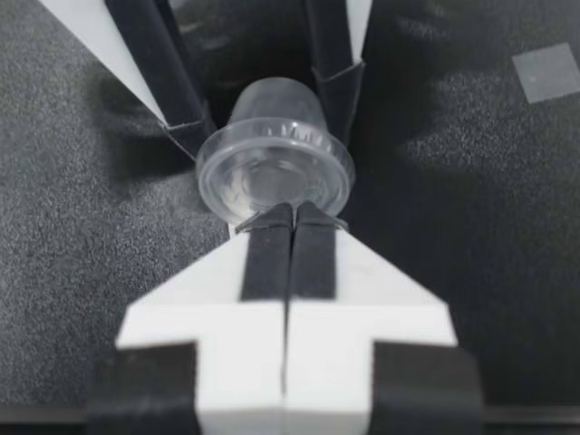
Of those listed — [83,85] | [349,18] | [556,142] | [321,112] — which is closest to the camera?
[349,18]

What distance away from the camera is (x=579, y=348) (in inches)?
6.53

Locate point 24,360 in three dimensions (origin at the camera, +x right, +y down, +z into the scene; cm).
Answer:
(-8.6, 4.4, 18.8)

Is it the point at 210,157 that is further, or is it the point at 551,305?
the point at 551,305

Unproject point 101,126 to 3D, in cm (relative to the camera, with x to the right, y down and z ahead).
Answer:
(-6.7, -3.6, 21.0)

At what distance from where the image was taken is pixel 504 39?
0.20 m

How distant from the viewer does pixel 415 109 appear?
0.20 meters

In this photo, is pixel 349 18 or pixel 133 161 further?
pixel 133 161

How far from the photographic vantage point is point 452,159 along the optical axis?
0.19m

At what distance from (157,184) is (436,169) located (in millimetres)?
94

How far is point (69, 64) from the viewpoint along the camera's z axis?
22.0 cm

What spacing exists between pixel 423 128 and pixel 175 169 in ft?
0.28

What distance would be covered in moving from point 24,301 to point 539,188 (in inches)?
6.77

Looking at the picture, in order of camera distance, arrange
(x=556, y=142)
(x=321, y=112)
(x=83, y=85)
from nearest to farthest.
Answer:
(x=321, y=112), (x=556, y=142), (x=83, y=85)

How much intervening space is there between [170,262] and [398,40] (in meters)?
0.11

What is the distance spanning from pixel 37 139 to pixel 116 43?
0.10 metres

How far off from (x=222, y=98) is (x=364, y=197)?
6.3 cm

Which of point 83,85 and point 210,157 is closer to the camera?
point 210,157

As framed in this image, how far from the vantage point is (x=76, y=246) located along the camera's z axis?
197mm

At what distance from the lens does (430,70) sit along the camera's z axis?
19.8 centimetres

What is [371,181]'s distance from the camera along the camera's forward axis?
0.19 metres

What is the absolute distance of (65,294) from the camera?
19.3cm

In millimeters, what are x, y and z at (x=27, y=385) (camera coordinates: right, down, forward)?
(-83, 51, 185)
